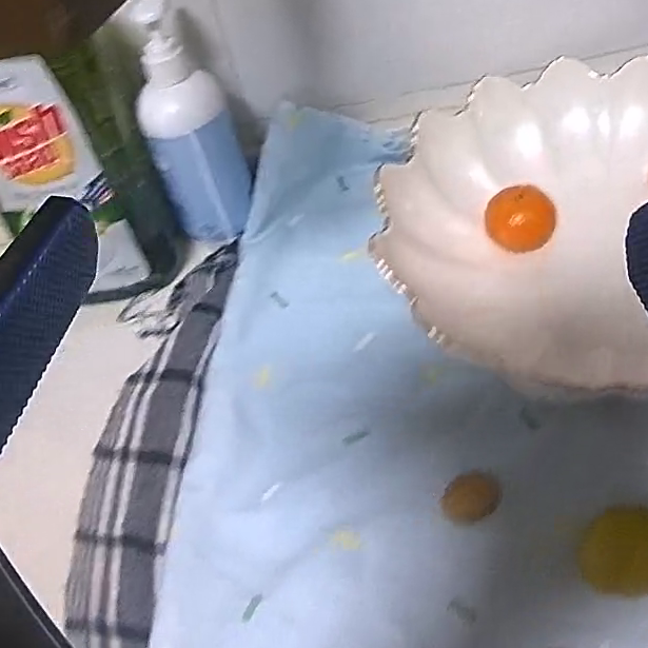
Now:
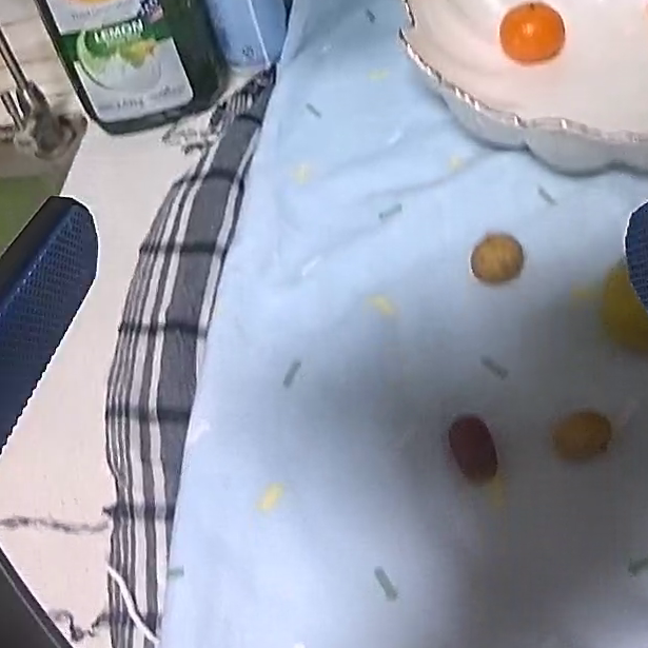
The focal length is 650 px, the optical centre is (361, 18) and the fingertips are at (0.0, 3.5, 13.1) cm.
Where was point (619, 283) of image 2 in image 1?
[594, 527]
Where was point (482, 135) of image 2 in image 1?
[460, 358]
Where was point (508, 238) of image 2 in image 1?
[482, 476]
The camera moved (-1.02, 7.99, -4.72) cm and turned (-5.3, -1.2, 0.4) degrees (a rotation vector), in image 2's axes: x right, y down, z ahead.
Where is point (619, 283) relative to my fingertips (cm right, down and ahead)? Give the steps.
Same point in image 1: (594, 527)
Lens distortion: too large to triangulate
Depth ~ 25.0 cm
Right of the camera ~ 11.2 cm
Down from the camera ~ 11.6 cm
From the fingertips = (right, down, depth) - fingertips = (11.2, 11.6, 25.0) - (0.0, 3.5, 13.1) = (11.2, 8.1, 11.9) cm
Between the fingers? no
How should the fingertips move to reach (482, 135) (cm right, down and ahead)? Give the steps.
Same point in image 1: (460, 358)
Lens distortion: too large to triangulate
Depth ~ 36.4 cm
Right of the camera ~ 6.9 cm
Down from the camera ~ 6.7 cm
From the fingertips = (right, down, depth) - fingertips = (6.9, 6.7, 36.4) - (0.0, 3.5, 13.1) = (6.9, 3.2, 23.3) cm
Between the fingers? no
